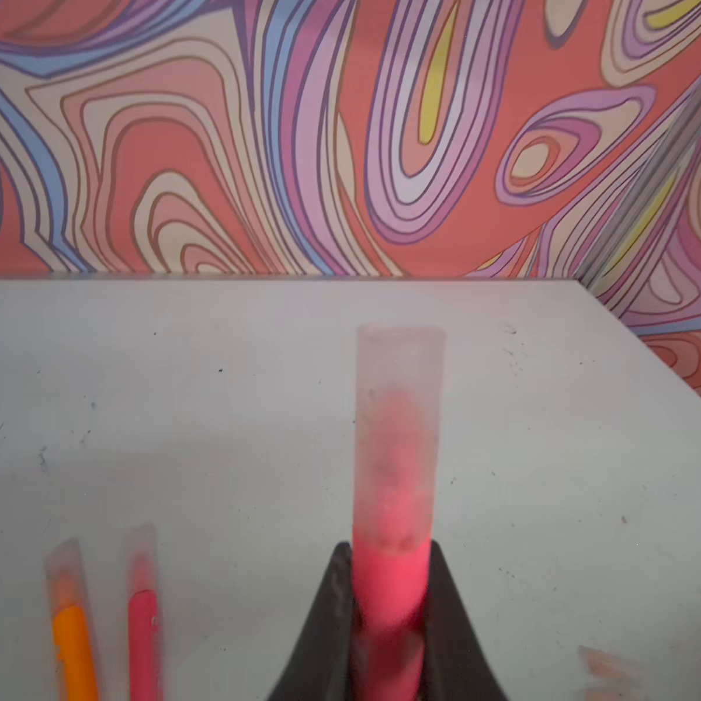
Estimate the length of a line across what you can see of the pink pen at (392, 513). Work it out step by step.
Actual span ≈ 1.5 cm
Edges: (354, 512), (432, 515)
Span in pixels = √((432 − 354)² + (515 − 512)²) = 78 px
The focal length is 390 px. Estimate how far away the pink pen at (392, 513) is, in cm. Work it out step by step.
Distance from the camera = focal length × actual span / span in pixels = 390 × 1.5 / 78 = 7.5 cm
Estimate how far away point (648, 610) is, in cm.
33.0
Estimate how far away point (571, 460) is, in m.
0.431
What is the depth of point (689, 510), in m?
0.423
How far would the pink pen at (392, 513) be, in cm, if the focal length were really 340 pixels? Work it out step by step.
Distance from the camera = focal length × actual span / span in pixels = 340 × 1.5 / 78 = 6.5 cm
